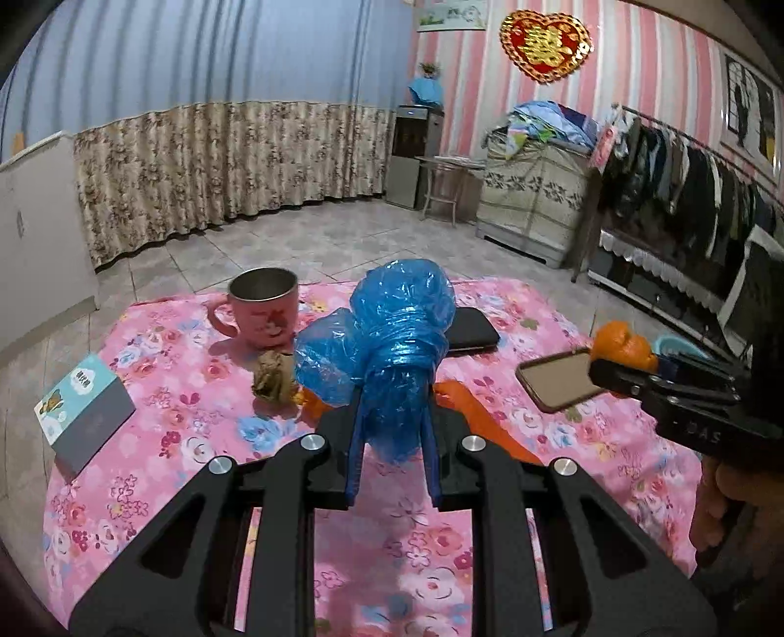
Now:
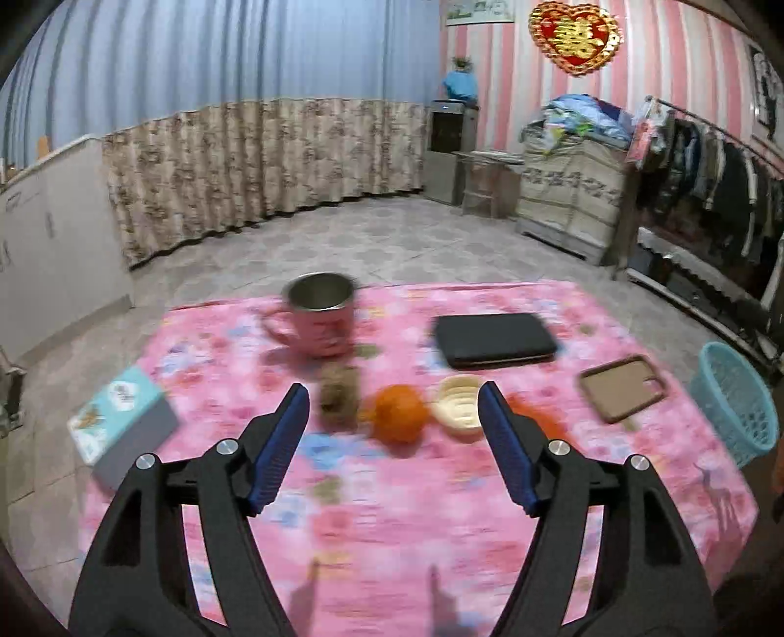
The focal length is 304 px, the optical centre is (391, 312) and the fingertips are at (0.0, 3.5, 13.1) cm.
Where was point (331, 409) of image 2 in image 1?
[269, 394]
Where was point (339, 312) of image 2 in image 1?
[277, 303]
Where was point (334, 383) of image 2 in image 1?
[271, 368]
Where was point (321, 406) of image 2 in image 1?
[259, 391]
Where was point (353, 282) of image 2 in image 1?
[297, 277]
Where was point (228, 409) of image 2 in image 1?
[177, 396]
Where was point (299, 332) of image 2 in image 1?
[240, 322]
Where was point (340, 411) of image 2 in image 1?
[278, 396]
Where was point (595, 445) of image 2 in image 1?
[532, 433]
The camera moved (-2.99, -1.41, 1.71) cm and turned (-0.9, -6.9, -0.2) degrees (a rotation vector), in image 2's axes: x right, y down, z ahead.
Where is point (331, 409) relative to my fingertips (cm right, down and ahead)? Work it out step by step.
Match in image 1: (269, 394)
Lens distortion: too large to triangulate
Depth ≈ 23.9 cm
Right of the camera ≈ -4.9 cm
Down from the camera ≈ 8.0 cm
Offset = (right, down, depth) - fingertips = (-4.9, 8.0, 23.9) - (0.0, 3.5, 13.1) = (-4.9, 4.5, 10.8) cm
Between the fingers? no
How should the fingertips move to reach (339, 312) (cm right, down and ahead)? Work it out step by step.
Match in image 1: (277, 303)
Lens distortion: too large to triangulate
Depth ≈ 28.3 cm
Right of the camera = (x - centre x) · depth / focal length = (339 - 391) · 28.3 / 304 = -4.8 cm
Down from the camera = (y - centre y) · depth / focal length = (312 - 312) · 28.3 / 304 = 0.0 cm
Offset = (right, down, depth) - fingertips = (-4.8, 0.0, 28.3) - (0.0, 3.5, 13.1) = (-4.8, -3.5, 15.2) cm
Between the fingers? no
